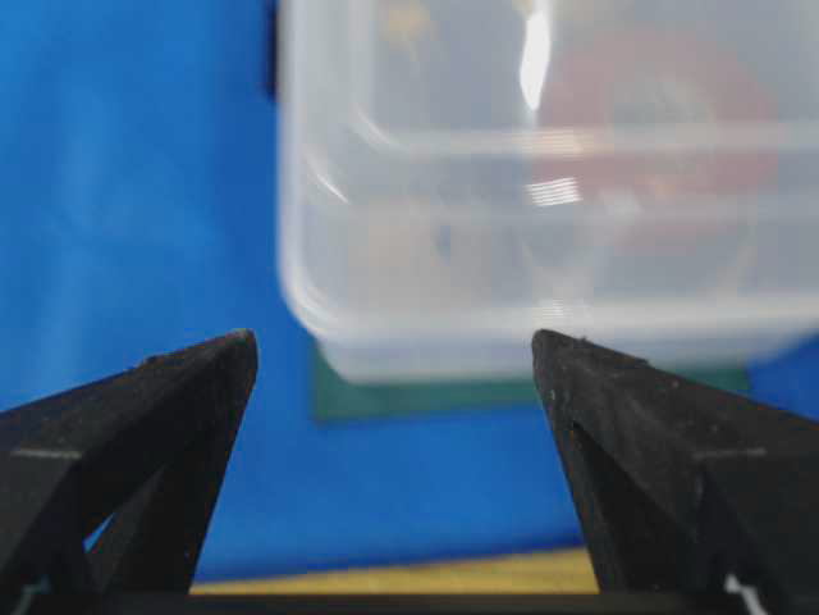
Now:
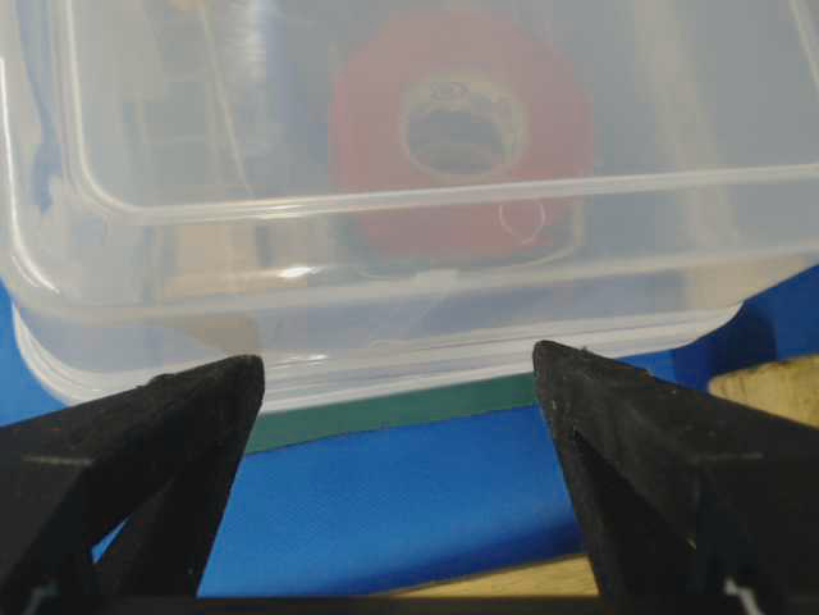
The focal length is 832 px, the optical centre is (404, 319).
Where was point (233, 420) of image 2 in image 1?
on the gripper
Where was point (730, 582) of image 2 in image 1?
on the gripper
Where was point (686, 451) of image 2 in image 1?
on the gripper
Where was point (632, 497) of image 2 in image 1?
on the gripper
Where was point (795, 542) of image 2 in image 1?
on the gripper
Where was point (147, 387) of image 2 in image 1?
on the gripper
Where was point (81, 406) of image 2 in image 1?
on the gripper
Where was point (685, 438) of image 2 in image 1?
on the gripper
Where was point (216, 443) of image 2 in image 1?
on the gripper
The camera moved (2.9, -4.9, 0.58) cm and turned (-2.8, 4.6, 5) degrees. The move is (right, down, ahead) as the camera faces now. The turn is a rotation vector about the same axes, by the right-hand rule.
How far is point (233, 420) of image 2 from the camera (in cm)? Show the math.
Match in image 1: it moves with the camera, so can't triangulate
Depth ~ 14.0 cm
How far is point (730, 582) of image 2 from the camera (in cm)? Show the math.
Match in image 1: it moves with the camera, so can't triangulate
Depth ~ 8.0 cm
